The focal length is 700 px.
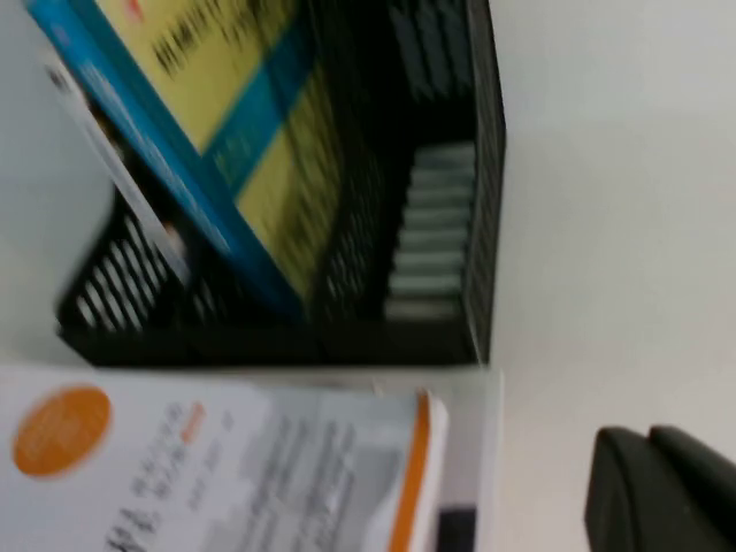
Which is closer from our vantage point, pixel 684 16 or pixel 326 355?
pixel 326 355

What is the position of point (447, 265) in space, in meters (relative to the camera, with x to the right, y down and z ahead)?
(0.058, -0.018, 0.489)

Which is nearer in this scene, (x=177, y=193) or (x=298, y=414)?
(x=298, y=414)

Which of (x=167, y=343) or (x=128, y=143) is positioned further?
(x=167, y=343)

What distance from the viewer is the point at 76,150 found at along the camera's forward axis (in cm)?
66.8

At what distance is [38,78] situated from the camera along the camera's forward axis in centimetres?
59.9

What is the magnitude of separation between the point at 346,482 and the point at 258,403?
60mm

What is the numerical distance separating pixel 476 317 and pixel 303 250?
159mm

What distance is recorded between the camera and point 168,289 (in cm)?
52.4

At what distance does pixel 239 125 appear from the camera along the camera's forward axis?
0.422 m

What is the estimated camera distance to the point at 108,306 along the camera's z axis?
46.9cm

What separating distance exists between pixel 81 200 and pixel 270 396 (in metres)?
0.411

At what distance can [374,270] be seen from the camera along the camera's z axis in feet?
1.579

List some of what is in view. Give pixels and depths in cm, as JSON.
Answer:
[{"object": "stand", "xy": [484, 174], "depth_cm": 42.6}]

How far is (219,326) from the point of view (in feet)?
1.294

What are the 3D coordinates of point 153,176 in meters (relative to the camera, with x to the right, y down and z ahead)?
(-0.120, -0.065, 0.396)

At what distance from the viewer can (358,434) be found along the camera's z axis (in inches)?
11.79

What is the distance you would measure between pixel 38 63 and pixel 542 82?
411 mm
